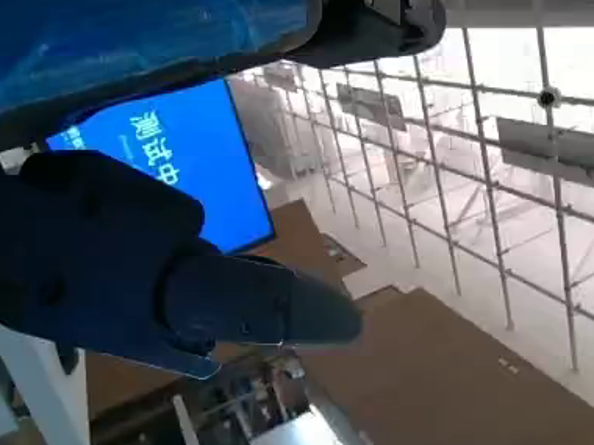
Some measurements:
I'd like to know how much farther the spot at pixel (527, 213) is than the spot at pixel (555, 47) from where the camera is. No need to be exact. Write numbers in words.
seventy-six centimetres
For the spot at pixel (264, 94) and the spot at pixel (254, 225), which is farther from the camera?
the spot at pixel (264, 94)
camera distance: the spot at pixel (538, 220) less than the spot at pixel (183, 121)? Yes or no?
no
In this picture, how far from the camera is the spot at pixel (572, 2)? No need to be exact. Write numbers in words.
two hundred fifty-nine centimetres
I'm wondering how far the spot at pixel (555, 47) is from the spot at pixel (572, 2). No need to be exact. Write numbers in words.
forty-seven centimetres
